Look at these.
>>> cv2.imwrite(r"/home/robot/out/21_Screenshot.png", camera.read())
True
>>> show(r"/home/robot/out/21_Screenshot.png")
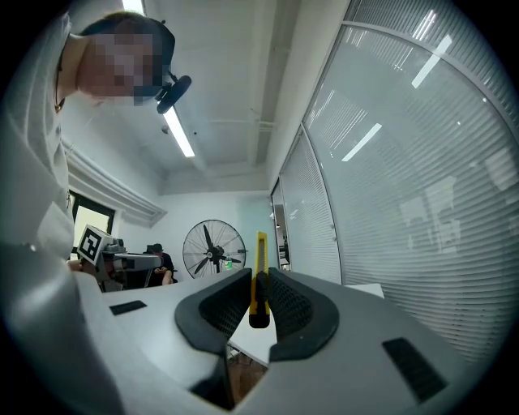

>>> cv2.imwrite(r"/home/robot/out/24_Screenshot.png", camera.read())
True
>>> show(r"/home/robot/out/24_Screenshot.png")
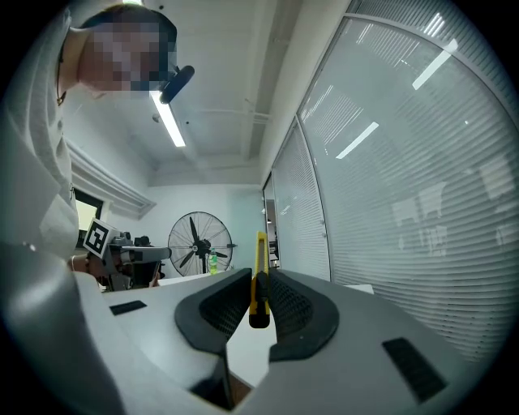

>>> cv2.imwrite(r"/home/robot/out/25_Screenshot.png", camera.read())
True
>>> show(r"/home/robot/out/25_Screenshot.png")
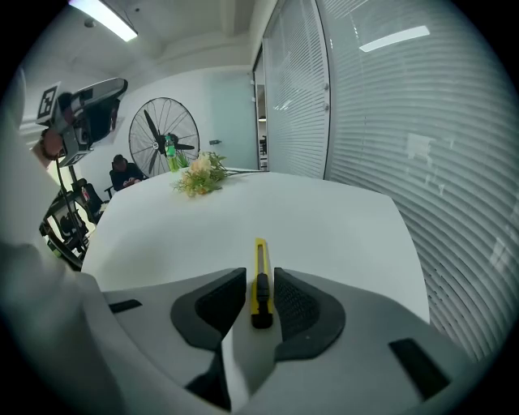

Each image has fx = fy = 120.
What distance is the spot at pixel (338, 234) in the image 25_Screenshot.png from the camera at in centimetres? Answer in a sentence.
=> From the look of it, the spot at pixel (338, 234) in the image 25_Screenshot.png is 14 centimeters from the camera.
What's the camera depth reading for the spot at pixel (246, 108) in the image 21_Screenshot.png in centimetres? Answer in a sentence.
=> The distance from the camera to the spot at pixel (246, 108) in the image 21_Screenshot.png is 210 centimeters.
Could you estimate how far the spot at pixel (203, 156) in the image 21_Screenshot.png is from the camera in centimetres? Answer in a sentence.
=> Seen from the camera, the spot at pixel (203, 156) in the image 21_Screenshot.png lies at a depth of 314 centimeters.
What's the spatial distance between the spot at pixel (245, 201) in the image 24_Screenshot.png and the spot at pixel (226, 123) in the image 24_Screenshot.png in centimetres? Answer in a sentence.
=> The segment joining the spot at pixel (245, 201) in the image 24_Screenshot.png and the spot at pixel (226, 123) in the image 24_Screenshot.png has a length of 191 centimeters.
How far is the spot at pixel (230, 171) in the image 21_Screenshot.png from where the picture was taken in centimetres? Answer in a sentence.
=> Measured from the camera, the spot at pixel (230, 171) in the image 21_Screenshot.png is 348 centimeters away.
